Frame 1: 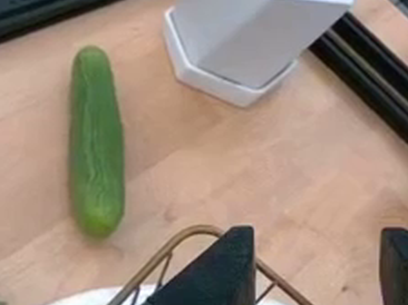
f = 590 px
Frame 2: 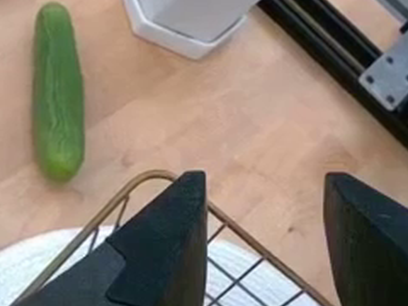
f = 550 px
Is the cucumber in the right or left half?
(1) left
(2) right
(1)
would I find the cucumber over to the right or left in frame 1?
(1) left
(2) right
(1)
